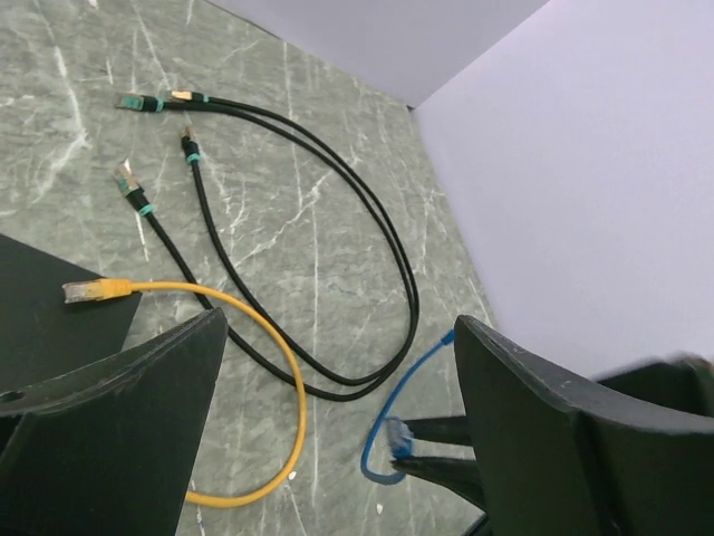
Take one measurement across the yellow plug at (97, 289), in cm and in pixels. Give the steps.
Real size ≈ 4.2 cm
Edges: (64, 294), (132, 285)
Apparent size = √((132 − 64)² + (294 − 285)²) = 69 px
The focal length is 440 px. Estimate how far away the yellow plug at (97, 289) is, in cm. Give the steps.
Distance from the camera = focal length × real size ÷ apparent size = 440 × 4.2 ÷ 69 = 26.8 cm
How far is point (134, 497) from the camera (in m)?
0.090
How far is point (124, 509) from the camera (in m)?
0.087
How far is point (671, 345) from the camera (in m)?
0.653
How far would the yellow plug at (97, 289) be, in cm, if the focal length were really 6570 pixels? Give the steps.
Distance from the camera = focal length × real size ÷ apparent size = 6570 × 4.2 ÷ 69 = 399.9 cm
